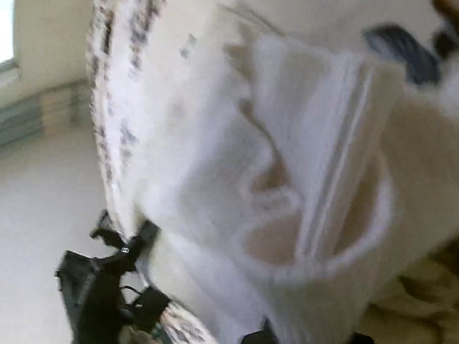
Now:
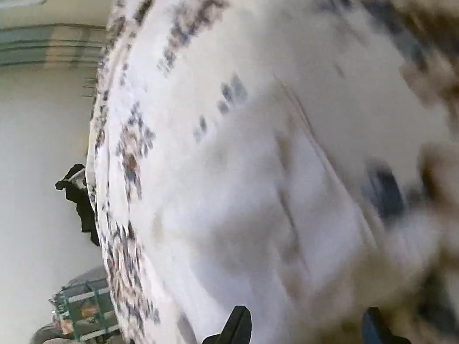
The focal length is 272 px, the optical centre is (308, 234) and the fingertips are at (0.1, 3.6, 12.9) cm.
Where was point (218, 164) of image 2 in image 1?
[179, 119]
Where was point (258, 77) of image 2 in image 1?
[203, 17]
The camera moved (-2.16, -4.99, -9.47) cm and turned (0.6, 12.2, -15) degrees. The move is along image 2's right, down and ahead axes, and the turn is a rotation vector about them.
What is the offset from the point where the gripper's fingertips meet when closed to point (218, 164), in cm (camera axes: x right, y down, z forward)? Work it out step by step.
Same point in image 1: (179, 119)
Lens distortion: too large to triangulate
Estimated depth ≈ 29.9 cm
Right of the camera ≈ -10.6 cm
Down from the camera ≈ -8.3 cm
Offset = (right, down, depth) − fingertips = (-10.6, -8.3, 29.9) − (0.1, 3.6, 12.9) = (-10.7, -11.9, 17.0) cm
Between the fingers? no
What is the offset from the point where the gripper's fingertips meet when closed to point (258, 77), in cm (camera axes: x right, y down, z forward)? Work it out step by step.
Same point in image 1: (203, 17)
Lens distortion: too large to triangulate
Estimated depth ≈ 24.7 cm
Right of the camera ≈ -5.3 cm
Down from the camera ≈ -16.5 cm
Offset = (right, down, depth) − fingertips = (-5.3, -16.5, 24.7) − (0.1, 3.6, 12.9) = (-5.4, -20.1, 11.8) cm
Between the fingers? no
